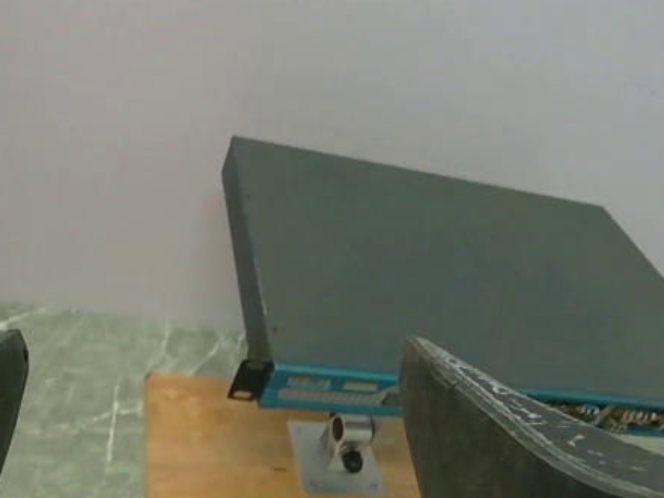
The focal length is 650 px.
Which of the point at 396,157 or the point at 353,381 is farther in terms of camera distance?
the point at 396,157

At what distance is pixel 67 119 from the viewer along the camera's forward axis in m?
0.65

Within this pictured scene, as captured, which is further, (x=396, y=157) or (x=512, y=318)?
(x=396, y=157)

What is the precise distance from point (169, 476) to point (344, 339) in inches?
12.71

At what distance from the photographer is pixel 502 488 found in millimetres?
95

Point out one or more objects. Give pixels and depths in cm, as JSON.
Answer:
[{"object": "wooden board", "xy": [232, 479], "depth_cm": 68.4}, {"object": "dark network switch", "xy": [473, 285], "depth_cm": 57.1}]

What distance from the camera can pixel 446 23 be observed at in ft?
2.23

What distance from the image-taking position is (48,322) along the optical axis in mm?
775

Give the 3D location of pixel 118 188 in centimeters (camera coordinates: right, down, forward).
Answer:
(-24.3, -6.9, 71.5)

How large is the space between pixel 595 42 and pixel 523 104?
9.0 centimetres

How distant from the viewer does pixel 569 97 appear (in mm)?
762

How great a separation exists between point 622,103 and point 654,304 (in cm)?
25.2

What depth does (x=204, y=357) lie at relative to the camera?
0.82 m

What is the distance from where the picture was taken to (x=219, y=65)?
0.66 metres

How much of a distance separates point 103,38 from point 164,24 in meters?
0.06

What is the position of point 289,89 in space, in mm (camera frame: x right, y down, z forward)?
(-46, -167, 687)

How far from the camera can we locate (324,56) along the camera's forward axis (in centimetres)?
67.4

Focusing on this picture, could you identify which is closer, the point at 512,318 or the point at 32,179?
the point at 512,318
